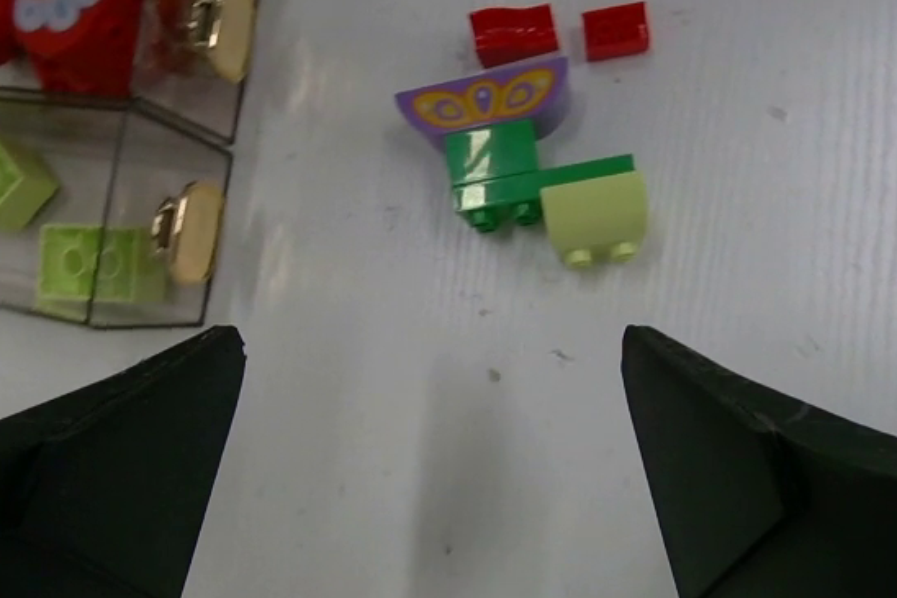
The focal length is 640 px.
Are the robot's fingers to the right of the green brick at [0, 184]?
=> yes
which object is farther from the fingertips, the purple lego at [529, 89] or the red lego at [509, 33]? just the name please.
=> the red lego
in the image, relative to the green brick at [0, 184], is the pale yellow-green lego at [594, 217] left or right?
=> right
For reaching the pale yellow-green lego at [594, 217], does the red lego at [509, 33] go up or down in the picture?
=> down
